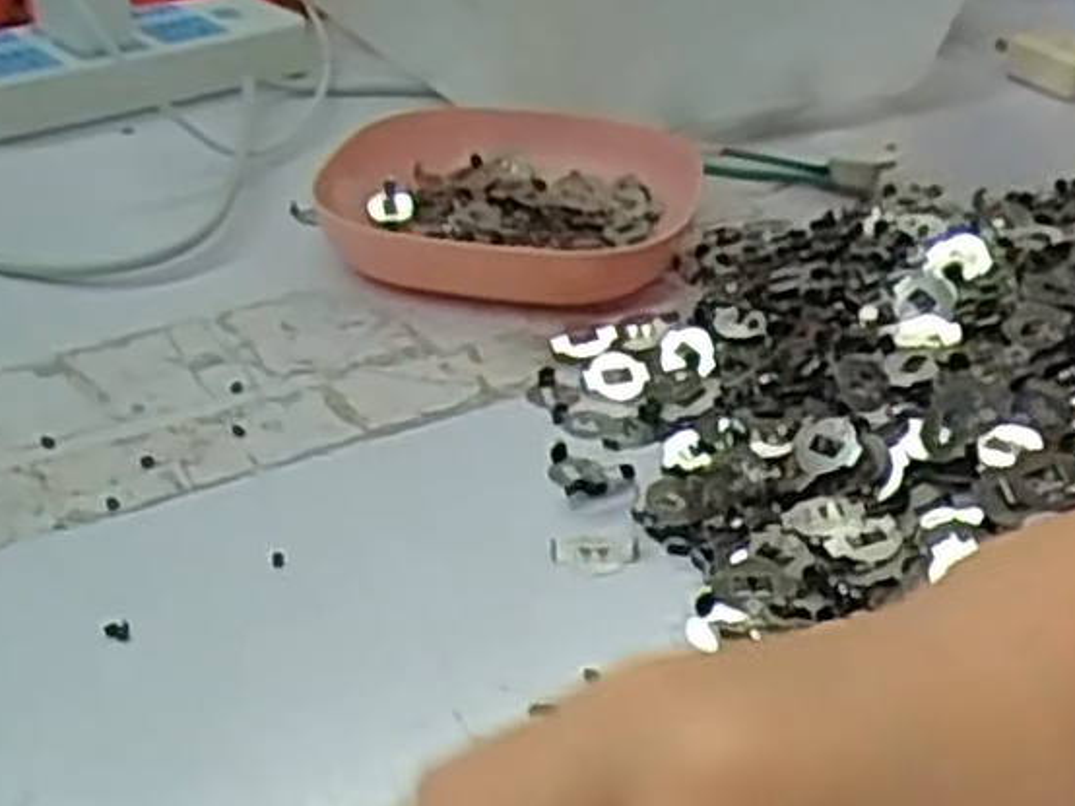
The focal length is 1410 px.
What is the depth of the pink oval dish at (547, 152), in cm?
52.1
